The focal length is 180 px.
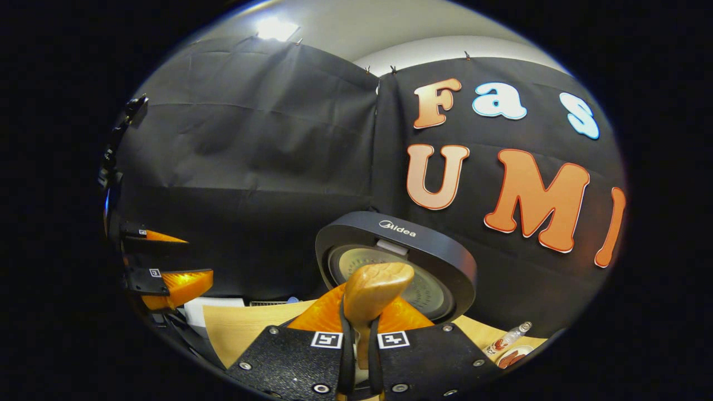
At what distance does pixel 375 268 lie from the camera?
0.312 ft

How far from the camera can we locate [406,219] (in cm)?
88.4

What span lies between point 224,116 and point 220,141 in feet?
0.421

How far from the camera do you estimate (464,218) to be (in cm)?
62.1

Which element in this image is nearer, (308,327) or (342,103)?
(308,327)

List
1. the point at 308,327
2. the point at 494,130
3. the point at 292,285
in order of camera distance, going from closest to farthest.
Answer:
the point at 308,327 → the point at 494,130 → the point at 292,285

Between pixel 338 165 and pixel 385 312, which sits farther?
pixel 338 165

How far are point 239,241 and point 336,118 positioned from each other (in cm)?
87.1

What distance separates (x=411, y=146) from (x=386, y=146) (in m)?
0.196

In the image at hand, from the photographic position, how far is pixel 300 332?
0.063 m

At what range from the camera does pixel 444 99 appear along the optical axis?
0.661m

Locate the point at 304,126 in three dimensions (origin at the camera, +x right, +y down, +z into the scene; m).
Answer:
(-0.259, -0.431, 0.775)

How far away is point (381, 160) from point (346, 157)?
0.711 ft

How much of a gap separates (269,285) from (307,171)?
2.283 ft

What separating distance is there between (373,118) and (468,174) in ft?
2.529

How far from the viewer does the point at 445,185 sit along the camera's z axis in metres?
0.705

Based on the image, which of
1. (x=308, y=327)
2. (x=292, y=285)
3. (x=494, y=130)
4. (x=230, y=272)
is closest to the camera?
(x=308, y=327)

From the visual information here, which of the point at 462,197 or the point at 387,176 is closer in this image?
the point at 462,197

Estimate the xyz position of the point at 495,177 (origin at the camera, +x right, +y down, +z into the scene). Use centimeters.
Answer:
(51.1, -11.3, 51.4)

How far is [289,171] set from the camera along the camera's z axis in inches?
29.83

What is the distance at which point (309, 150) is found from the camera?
2.668ft

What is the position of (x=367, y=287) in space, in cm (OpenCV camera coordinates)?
(0.5, 4.8, 8.2)

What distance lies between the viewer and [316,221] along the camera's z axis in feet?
2.873
